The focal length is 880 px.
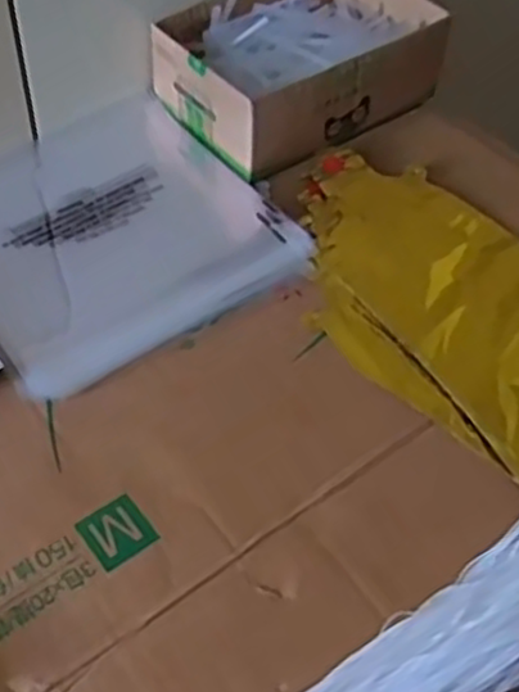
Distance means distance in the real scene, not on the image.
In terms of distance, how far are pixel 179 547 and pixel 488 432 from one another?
0.624ft

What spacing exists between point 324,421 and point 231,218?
6.90 inches

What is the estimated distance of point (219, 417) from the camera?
506mm

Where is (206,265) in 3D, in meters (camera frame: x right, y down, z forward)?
(-0.036, -0.054, 0.584)

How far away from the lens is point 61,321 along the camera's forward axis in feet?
1.802

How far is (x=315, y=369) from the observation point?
21.18 inches

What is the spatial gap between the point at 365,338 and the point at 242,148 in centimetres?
16.9

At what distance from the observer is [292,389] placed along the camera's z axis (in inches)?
20.62

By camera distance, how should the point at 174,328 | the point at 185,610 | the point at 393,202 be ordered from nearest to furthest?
1. the point at 185,610
2. the point at 174,328
3. the point at 393,202

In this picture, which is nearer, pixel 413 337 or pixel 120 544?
pixel 120 544

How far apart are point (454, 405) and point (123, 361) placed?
196 millimetres

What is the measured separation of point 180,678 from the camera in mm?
421

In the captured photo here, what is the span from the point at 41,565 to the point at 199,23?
42.7 centimetres

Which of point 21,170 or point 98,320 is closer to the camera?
point 98,320

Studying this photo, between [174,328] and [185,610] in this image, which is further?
[174,328]

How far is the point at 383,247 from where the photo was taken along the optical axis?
0.602 m

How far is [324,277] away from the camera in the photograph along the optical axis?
583mm

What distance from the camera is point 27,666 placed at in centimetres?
41.5

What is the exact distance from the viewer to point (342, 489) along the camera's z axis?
0.480 meters

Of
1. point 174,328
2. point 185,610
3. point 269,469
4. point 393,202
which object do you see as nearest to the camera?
point 185,610

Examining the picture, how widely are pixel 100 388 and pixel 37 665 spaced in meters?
0.165

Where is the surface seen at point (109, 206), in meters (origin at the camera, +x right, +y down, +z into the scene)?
(-0.106, -0.099, 0.616)

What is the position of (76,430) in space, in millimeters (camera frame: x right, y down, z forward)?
(-106, 49, 501)
